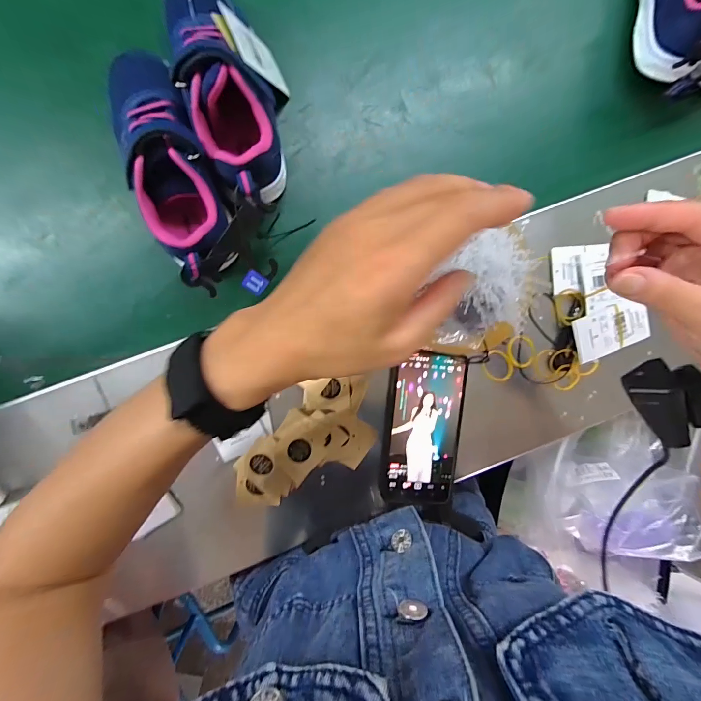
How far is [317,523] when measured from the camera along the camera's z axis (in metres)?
0.396

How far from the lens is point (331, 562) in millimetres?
260

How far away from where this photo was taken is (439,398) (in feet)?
1.163

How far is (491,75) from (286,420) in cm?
42.4

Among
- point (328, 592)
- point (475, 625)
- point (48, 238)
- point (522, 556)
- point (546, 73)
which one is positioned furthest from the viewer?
point (546, 73)

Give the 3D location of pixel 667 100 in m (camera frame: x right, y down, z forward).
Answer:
(0.363, -0.287, 0.400)

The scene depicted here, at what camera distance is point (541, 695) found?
14.1 centimetres

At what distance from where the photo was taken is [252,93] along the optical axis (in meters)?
0.289

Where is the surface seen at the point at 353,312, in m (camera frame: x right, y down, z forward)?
(0.001, -0.016, 0.149)

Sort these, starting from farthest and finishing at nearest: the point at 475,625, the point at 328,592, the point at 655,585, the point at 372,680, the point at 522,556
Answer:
the point at 655,585, the point at 522,556, the point at 328,592, the point at 475,625, the point at 372,680

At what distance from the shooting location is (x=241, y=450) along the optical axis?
13.69 inches

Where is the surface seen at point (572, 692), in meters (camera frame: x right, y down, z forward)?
(0.090, 0.139, 0.142)

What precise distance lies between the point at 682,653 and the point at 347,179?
0.411 meters

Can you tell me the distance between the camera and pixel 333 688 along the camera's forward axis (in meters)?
0.151

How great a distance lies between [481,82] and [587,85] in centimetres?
11.9

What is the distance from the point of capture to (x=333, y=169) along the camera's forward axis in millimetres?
363

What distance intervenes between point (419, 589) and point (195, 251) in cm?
29.8

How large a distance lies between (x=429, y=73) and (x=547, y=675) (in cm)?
48.0

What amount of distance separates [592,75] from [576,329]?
0.281 m

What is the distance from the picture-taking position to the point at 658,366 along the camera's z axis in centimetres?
25.2

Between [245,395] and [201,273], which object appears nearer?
[245,395]

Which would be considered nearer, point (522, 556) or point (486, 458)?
point (522, 556)

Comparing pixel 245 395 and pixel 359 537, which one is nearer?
pixel 245 395
